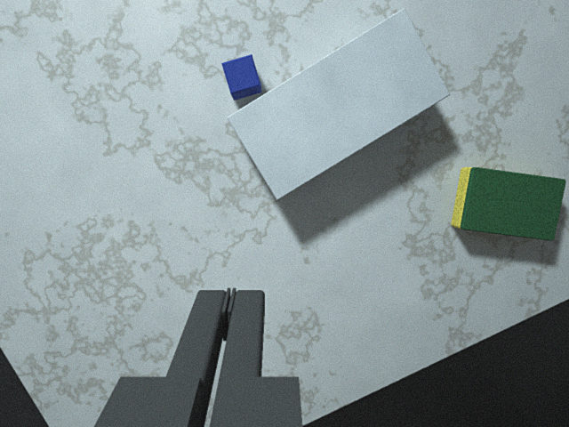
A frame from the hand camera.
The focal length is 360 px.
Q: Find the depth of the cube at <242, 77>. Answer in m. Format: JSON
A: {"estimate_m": 0.340}
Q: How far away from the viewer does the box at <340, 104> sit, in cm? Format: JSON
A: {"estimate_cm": 33.4}
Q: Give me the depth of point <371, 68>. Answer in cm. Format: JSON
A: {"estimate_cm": 33.2}
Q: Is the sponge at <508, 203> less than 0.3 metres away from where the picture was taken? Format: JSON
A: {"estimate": false}
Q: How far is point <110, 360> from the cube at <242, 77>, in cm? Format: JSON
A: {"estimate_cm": 33.3}
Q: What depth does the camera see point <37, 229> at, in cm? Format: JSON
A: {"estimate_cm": 37.7}
